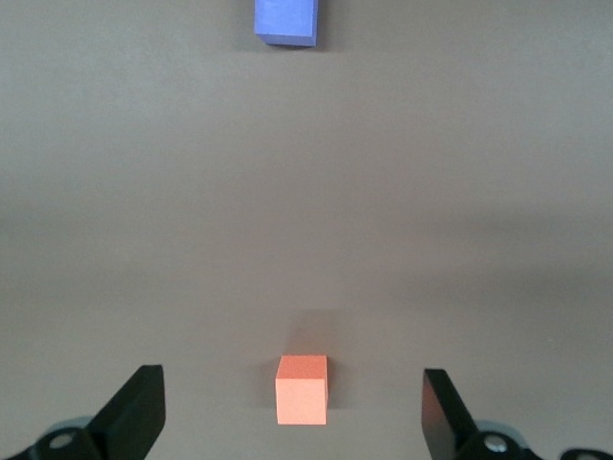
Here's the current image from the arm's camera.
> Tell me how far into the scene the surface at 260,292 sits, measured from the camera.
The surface at 260,292 sits 58 centimetres from the camera.
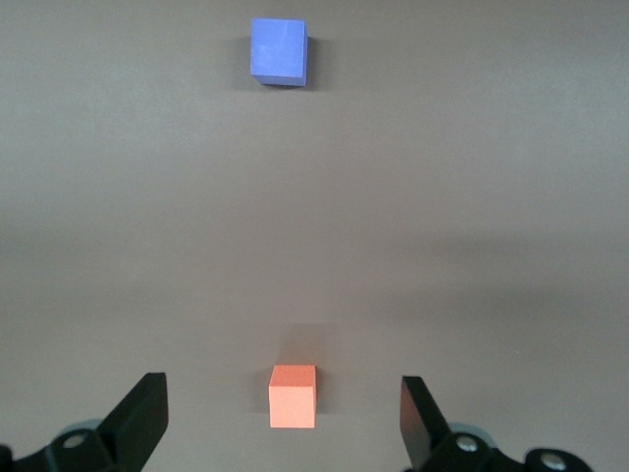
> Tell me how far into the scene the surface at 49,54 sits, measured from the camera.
The surface at 49,54 sits 51 centimetres from the camera.
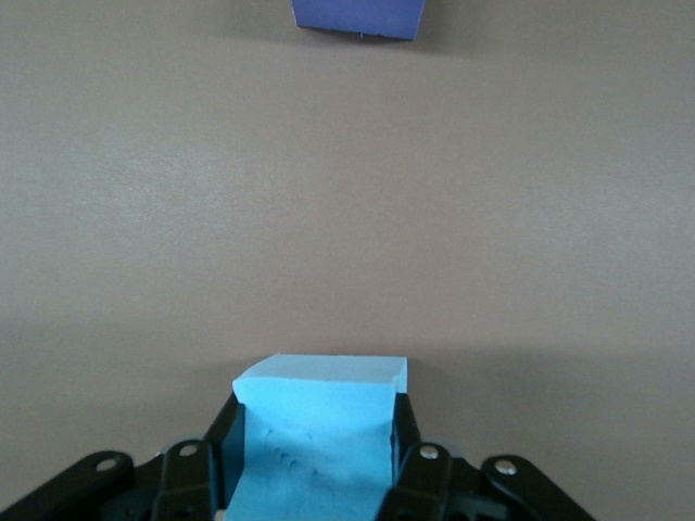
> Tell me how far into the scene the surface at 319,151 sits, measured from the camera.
The surface at 319,151 sits 20 centimetres from the camera.
